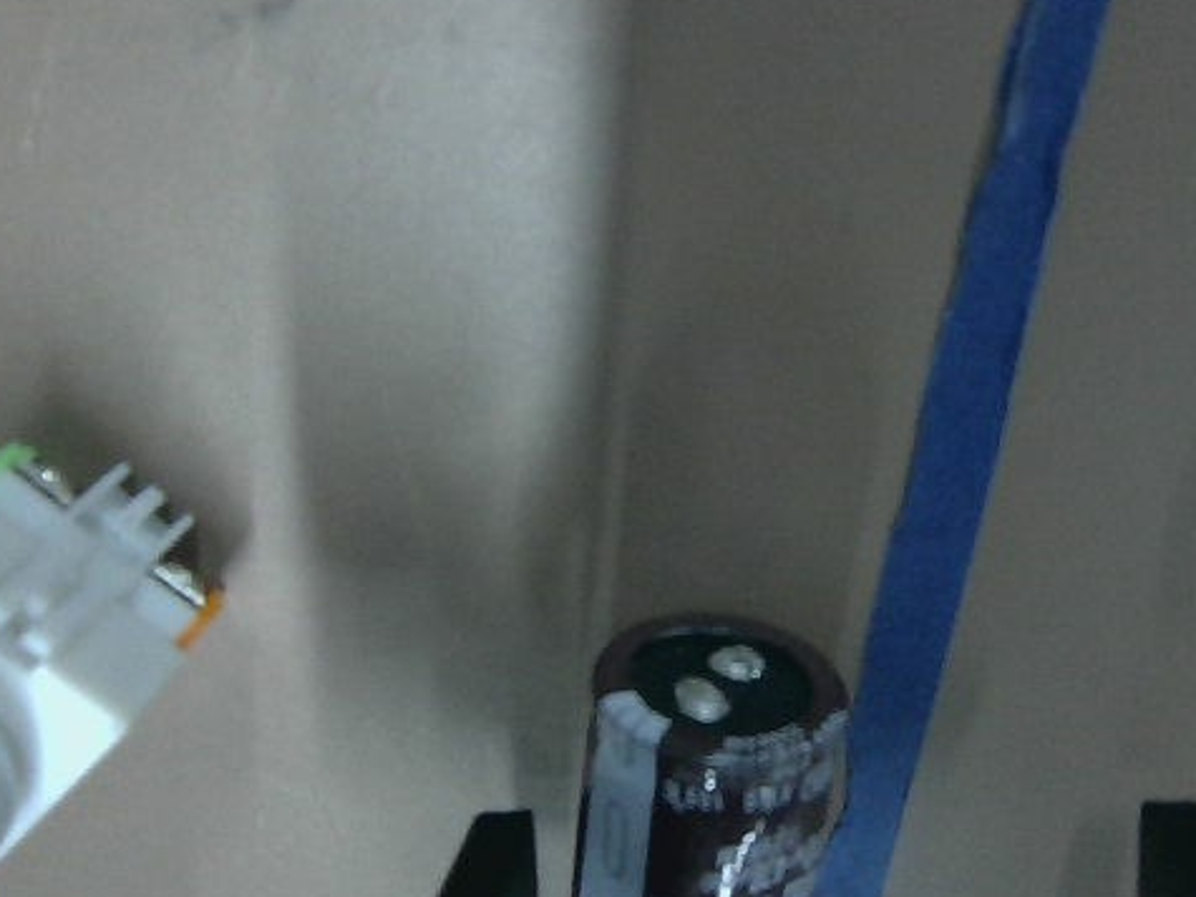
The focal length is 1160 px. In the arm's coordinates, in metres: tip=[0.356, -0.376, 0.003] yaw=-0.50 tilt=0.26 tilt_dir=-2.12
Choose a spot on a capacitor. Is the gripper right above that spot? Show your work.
Capacitor: pixel (706, 830)
Going straight down, the gripper lands at: (827, 820)
Gap right in the image ≈ -0.016 m
Gap up in the image ≈ 0.023 m
Image right, in the arm's axes = (cos(yaw), sin(yaw)) = (cos(-0.50), sin(-0.50)) = (0.878, -0.479)
Image up, in the arm's axes = (-sin(yaw), cos(yaw)) = (0.479, 0.878)
Move = gap right × image right + gap up × image up = -0.016 × (0.878, -0.479) + 0.023 × (0.479, 0.878) = (-0.003, 0.028) m
Goal = tip + move = (0.356, -0.376) + (-0.003, 0.028) = (0.353, -0.348) m
Length of the move = √((-0.003)² + 0.028²) = 0.028 m
Lined up (within 0.02 m)? 0.028 ≥ 0.02, so no
